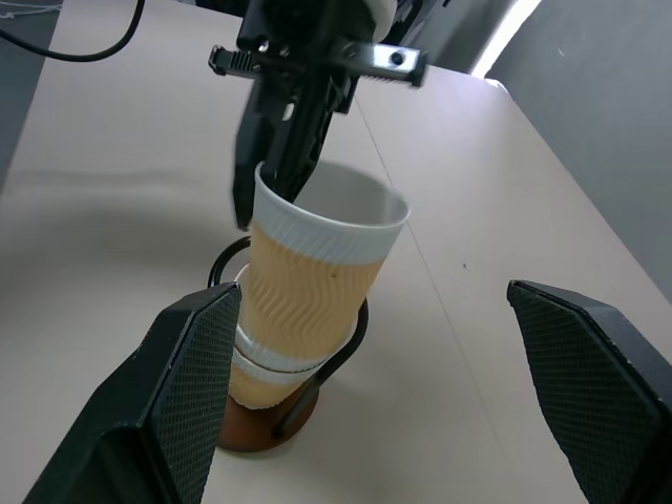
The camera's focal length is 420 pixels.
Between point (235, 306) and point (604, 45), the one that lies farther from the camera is point (604, 45).
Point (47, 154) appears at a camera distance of 14.7 inches.
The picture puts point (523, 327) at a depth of 3.9 inches.
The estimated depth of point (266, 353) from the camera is 8.5 inches.
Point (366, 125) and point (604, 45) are 26.3 inches apart.
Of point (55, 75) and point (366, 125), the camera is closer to point (55, 75).
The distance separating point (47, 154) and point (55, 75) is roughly 4.8 inches.
